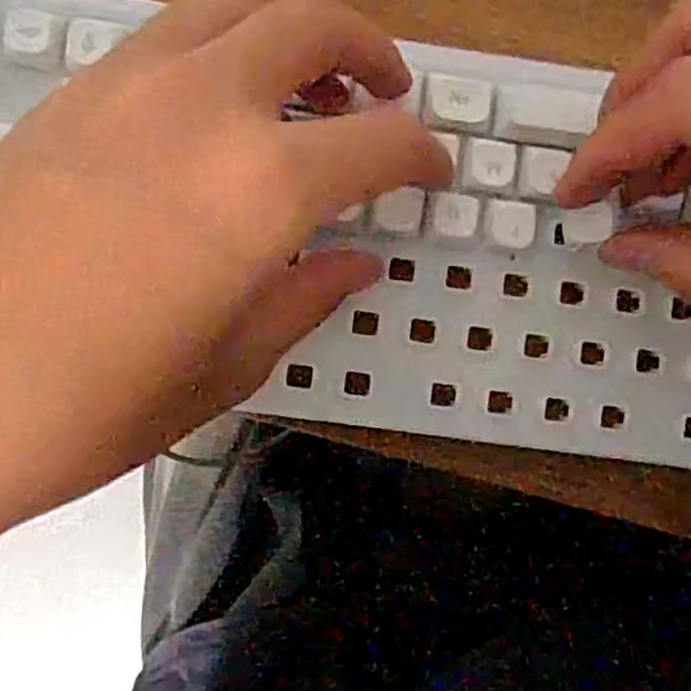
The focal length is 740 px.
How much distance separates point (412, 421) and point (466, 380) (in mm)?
22

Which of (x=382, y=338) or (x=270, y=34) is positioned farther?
(x=382, y=338)

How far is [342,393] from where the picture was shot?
0.795ft

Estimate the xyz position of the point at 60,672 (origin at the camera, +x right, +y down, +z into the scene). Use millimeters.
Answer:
(-172, 197, 456)

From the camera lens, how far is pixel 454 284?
0.244 metres

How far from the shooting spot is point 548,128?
0.778ft

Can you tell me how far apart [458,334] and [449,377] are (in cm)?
1.4

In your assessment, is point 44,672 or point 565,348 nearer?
point 565,348

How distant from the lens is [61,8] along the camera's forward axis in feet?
0.751

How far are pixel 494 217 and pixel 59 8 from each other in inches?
6.01

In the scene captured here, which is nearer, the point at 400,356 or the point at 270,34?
the point at 270,34

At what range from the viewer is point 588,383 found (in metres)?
0.247

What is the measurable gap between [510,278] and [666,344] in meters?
0.058

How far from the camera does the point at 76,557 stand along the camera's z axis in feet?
1.551

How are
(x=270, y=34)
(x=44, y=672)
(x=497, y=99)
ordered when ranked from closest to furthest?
(x=270, y=34), (x=497, y=99), (x=44, y=672)

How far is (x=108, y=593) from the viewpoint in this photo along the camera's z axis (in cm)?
48.3

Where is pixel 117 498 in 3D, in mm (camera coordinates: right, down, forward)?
(-151, 102, 499)

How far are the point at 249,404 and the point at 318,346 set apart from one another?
0.096ft

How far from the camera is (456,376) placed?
0.804 ft

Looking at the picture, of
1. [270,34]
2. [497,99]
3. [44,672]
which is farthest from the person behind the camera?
[44,672]

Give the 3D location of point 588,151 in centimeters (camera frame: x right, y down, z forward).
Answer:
(6.7, -5.3, 20.1)

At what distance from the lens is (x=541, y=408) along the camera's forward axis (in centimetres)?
24.6

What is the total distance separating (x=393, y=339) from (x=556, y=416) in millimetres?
60
